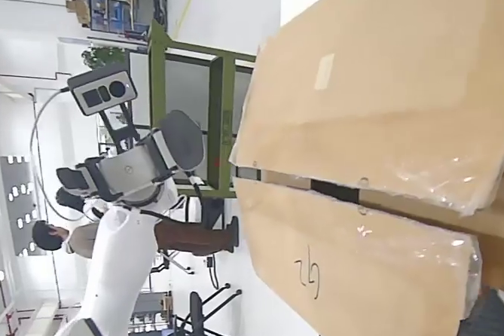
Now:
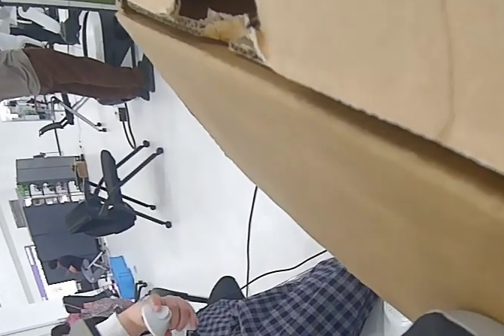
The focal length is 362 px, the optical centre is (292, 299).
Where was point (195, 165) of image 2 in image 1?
[269, 304]
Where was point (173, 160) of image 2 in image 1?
[250, 300]
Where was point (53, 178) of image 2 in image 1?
[143, 310]
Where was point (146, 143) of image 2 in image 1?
[227, 285]
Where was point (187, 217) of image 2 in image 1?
out of view
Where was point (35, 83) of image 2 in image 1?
hidden
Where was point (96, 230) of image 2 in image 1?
out of view
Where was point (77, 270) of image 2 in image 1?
out of view
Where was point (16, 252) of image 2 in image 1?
out of view
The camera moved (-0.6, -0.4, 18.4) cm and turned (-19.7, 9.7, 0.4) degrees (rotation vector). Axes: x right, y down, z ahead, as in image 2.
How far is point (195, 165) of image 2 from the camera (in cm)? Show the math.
In image 1: (269, 304)
Lens distortion: small
With the camera's turn undone = (269, 304) rotated by (19.7, -9.7, -0.4) degrees = (202, 173)
Shift in y = 173 − 165 = 8 px, too small to triangulate
Depth by eye ≈ 221.0 cm
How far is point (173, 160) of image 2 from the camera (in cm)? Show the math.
In image 1: (250, 300)
Lens distortion: small
With the camera's turn undone = (250, 300) rotated by (19.7, -9.7, -0.4) degrees = (180, 168)
Shift in y = 168 − 160 = 8 px, too small to triangulate
Depth by eye ≈ 252.6 cm
